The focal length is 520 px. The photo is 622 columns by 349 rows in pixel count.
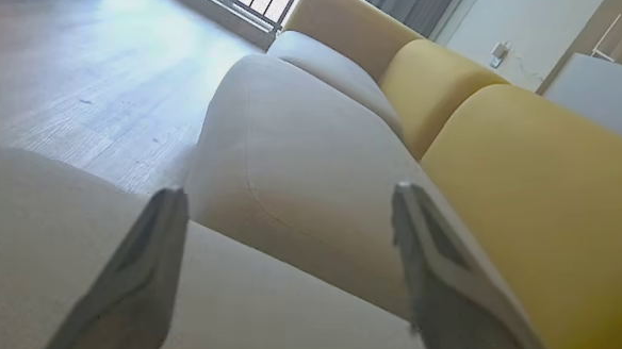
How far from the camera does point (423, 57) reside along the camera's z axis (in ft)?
7.237

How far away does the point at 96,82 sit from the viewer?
5.131 ft

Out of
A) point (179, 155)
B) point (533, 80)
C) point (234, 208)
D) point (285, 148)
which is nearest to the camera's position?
point (234, 208)

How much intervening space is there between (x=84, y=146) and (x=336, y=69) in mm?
1065

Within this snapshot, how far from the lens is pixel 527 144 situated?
1229 millimetres

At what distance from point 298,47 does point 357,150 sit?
1.081m

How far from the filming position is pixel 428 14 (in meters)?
3.337

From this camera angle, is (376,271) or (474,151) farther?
(474,151)

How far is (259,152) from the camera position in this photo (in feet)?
2.772

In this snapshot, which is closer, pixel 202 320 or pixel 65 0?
pixel 202 320

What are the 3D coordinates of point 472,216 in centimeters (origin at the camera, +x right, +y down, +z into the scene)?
(37.7, 9.5, 126.4)

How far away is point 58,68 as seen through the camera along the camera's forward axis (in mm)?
1498

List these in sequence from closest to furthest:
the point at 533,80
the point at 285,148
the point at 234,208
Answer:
the point at 234,208 → the point at 285,148 → the point at 533,80

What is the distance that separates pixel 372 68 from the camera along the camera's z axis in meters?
2.653

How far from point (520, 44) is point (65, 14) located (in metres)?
1.828

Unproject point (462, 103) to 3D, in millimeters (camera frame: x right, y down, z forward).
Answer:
(503, -240, 1747)

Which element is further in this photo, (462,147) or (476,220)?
(462,147)

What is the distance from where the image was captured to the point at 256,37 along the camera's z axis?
328.6 centimetres

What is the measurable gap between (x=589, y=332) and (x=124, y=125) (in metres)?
1.178

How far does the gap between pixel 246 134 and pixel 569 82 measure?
133.0 centimetres

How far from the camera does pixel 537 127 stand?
1.235 m

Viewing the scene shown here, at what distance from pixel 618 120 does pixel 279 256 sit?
1.179 m

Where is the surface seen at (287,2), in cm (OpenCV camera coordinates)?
(-16.2, -116.9, 342.9)
